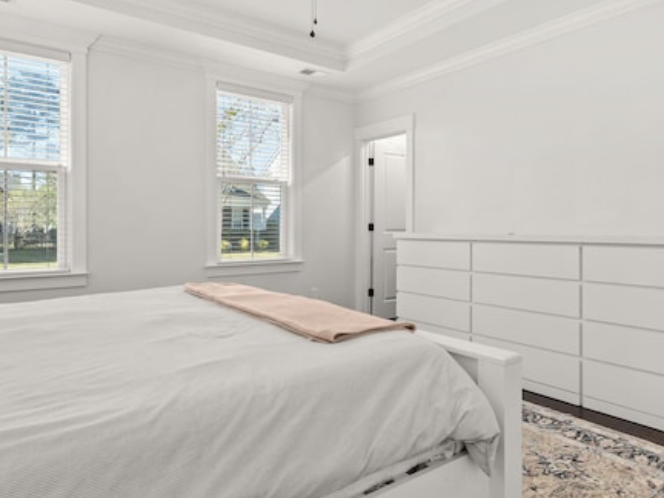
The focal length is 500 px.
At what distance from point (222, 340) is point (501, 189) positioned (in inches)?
117

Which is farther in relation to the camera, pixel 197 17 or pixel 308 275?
pixel 308 275

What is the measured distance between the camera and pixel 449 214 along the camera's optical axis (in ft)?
14.3

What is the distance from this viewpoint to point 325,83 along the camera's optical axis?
4962 millimetres

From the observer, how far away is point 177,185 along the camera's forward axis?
4254mm

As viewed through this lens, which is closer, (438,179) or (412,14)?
(412,14)

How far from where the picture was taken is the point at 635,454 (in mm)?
2216

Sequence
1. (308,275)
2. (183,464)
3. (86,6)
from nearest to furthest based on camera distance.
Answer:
(183,464) < (86,6) < (308,275)

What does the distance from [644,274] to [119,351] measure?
2518 millimetres

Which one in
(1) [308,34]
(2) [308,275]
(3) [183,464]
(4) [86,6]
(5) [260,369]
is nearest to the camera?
(3) [183,464]

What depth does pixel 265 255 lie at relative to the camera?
484 centimetres

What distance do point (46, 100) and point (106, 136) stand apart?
450 millimetres

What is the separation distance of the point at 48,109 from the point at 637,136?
4106mm

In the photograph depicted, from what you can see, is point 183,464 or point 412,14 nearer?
point 183,464

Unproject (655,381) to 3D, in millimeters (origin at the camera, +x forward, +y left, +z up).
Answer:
(2516, -1700, -696)

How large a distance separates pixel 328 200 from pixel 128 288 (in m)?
2.08

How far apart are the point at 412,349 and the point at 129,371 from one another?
29.5 inches

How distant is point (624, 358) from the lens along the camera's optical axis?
264 centimetres

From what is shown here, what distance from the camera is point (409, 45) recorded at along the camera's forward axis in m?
3.89

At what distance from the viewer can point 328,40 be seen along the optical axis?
429cm

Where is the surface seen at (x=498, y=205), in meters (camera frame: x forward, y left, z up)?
(3.93, -1.36, 0.36)

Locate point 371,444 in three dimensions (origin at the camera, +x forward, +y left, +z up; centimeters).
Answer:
(123, -10, -48)

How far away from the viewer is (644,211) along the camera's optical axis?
9.79 ft
